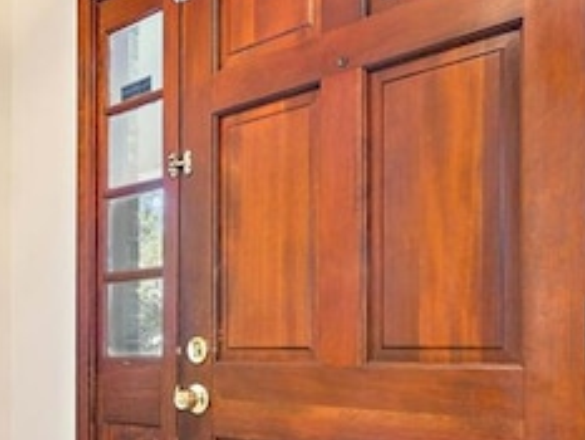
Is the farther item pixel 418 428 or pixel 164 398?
pixel 164 398

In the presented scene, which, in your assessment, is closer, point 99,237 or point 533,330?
point 533,330

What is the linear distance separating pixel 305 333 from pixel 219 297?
262 mm

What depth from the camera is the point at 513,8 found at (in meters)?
1.52

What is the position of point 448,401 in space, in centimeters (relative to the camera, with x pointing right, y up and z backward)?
(29, -35, -148)

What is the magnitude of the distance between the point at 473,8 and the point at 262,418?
930 millimetres

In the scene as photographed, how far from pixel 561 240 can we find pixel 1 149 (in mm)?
1751

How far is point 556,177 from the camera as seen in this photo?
1.43m

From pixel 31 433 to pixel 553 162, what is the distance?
5.55ft

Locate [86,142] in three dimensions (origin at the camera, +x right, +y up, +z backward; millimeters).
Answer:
(-614, 231, -2220)

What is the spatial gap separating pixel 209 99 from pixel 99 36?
56cm

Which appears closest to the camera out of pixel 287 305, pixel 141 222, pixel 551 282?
pixel 551 282

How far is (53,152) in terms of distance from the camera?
91.5 inches

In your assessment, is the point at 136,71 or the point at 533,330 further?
the point at 136,71

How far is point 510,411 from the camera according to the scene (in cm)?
141

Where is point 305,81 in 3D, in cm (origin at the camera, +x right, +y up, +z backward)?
(1, 29, -177)

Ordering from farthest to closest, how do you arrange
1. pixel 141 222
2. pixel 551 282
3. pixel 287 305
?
pixel 141 222 > pixel 287 305 > pixel 551 282

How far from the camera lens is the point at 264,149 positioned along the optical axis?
1.83m

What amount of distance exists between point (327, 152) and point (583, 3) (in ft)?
1.69

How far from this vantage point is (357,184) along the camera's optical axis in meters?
1.65

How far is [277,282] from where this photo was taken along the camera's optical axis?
1754 millimetres

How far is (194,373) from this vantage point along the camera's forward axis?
186 centimetres

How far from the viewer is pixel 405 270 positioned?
62.2 inches
